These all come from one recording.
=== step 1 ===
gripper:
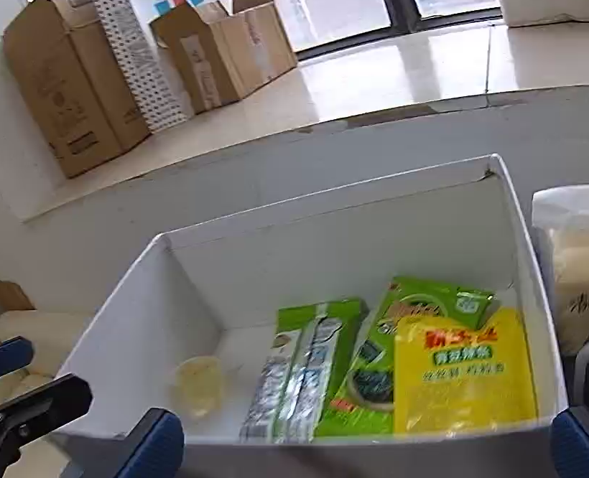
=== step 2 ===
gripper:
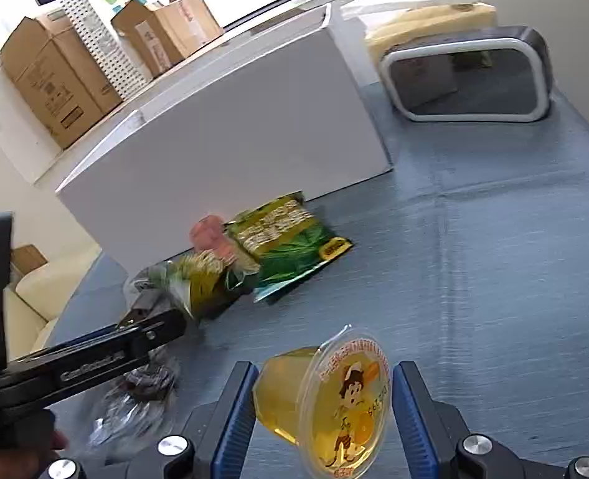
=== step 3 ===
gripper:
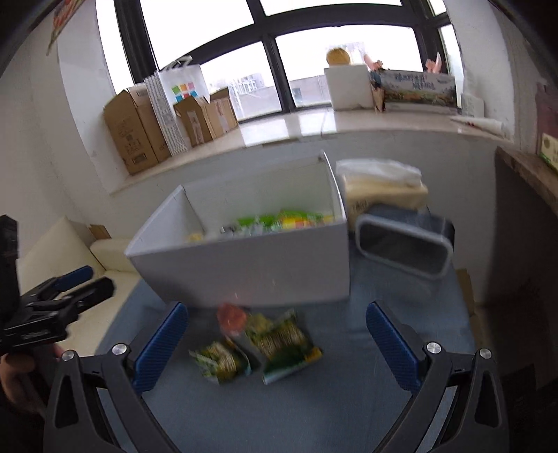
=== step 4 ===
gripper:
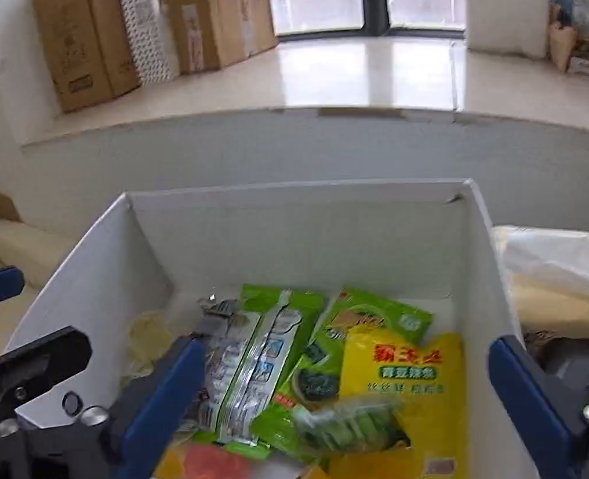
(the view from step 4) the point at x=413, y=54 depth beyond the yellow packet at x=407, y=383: 33.1 cm.
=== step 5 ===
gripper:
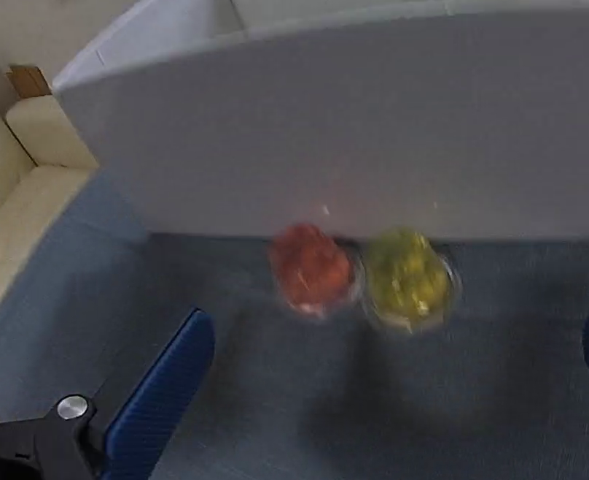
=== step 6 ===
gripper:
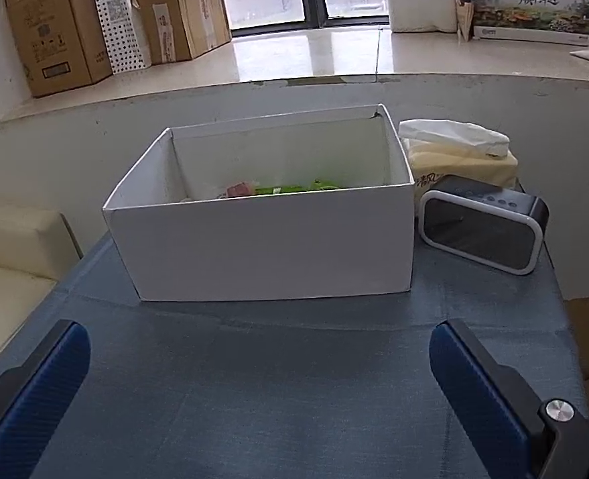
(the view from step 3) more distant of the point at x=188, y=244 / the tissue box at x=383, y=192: The tissue box at x=383, y=192.
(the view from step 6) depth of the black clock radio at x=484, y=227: 38.3 cm.
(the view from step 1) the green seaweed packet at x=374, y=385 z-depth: 26.9 cm.
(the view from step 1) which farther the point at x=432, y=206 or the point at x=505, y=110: The point at x=505, y=110.
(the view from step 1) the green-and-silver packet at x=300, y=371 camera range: 31.7 cm.
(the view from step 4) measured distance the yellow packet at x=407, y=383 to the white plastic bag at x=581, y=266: 13.0 cm.
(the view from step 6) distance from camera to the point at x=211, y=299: 41.3 cm.
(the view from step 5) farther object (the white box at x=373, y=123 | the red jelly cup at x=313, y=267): The red jelly cup.
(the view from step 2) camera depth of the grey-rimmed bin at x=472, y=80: 29.7 cm.
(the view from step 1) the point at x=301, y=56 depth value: 96.8 cm.
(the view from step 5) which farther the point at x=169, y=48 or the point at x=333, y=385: The point at x=169, y=48.
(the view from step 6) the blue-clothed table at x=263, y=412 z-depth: 30.6 cm.
